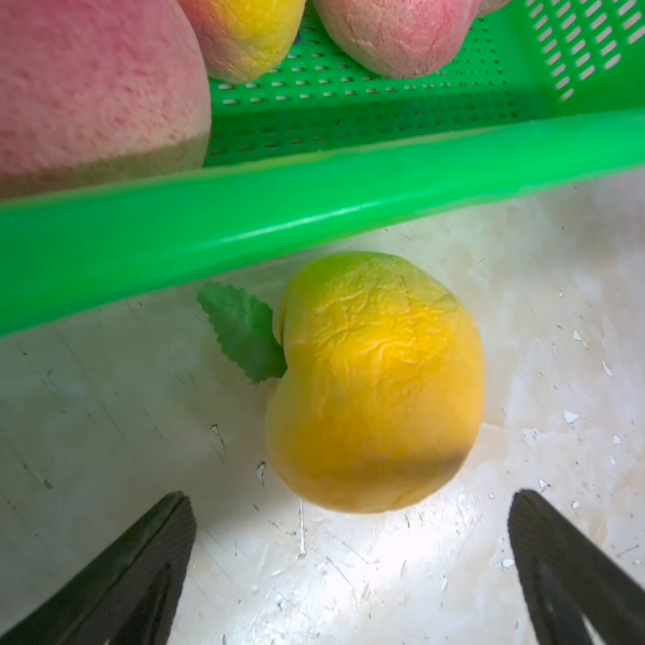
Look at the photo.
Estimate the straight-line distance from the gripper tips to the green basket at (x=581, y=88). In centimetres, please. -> 24.2cm.
